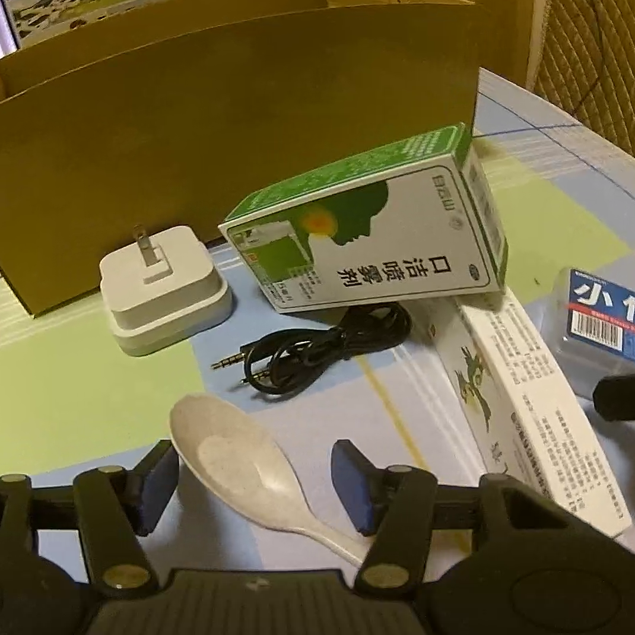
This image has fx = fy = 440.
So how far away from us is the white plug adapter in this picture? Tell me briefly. Maybe 20.8 cm.
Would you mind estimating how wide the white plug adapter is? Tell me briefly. Probably around 5.8 cm.
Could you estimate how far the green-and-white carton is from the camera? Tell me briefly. I'd estimate 14.7 cm.
